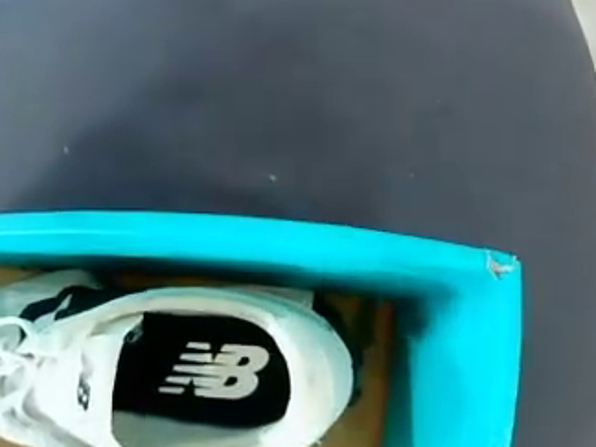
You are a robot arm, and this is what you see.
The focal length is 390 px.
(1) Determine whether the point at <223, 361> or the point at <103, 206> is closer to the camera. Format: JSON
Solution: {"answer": "point at <223, 361>"}
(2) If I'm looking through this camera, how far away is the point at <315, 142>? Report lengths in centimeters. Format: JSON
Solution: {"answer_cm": 27.8}
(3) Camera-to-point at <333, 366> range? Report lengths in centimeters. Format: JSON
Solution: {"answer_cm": 13.1}
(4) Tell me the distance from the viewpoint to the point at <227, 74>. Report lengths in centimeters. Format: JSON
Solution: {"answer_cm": 29.1}
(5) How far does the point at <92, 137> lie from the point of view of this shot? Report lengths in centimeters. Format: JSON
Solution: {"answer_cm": 27.6}
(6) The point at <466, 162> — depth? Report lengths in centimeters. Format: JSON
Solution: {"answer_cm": 28.2}
